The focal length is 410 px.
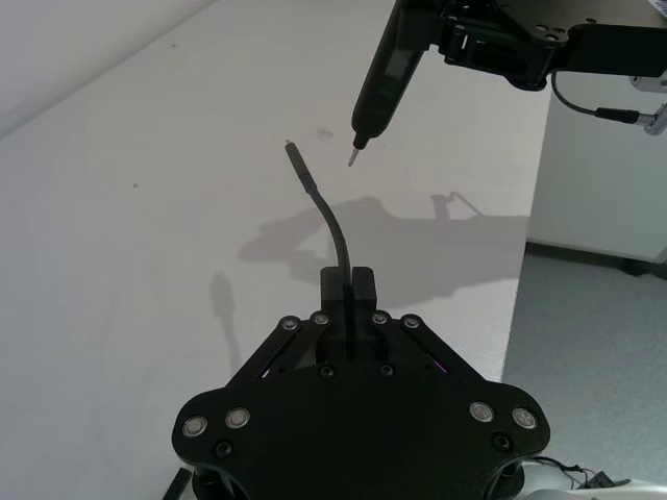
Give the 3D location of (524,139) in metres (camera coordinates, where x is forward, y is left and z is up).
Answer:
(0.433, -0.204, 0.120)

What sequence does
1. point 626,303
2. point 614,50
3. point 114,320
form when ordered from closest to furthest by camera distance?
point 614,50 → point 114,320 → point 626,303

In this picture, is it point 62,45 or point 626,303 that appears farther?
point 626,303

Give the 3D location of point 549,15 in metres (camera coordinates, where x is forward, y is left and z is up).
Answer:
(0.203, -0.108, 0.118)

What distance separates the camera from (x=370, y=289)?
0.530ft

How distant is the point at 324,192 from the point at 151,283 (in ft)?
0.554

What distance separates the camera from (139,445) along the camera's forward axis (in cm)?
25.6

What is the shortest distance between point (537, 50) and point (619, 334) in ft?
3.726

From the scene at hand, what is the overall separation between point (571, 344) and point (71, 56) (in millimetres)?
1196

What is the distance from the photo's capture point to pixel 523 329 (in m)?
1.082

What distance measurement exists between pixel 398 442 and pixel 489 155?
1.254 feet

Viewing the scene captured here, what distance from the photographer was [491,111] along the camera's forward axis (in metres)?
0.465

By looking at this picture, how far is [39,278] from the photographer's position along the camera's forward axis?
33.4cm

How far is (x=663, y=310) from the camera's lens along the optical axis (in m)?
1.117

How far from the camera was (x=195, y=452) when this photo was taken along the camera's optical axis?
90 millimetres

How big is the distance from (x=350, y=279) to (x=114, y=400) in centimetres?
21.0

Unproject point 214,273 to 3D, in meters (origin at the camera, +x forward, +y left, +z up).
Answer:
(0.329, 0.095, -0.017)

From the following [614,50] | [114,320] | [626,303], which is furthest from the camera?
[626,303]

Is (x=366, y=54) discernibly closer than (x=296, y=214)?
No

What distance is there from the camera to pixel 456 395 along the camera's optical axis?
104mm

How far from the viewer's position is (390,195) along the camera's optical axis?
14.87 inches

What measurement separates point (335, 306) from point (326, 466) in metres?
0.074

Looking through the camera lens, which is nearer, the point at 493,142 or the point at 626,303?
the point at 493,142
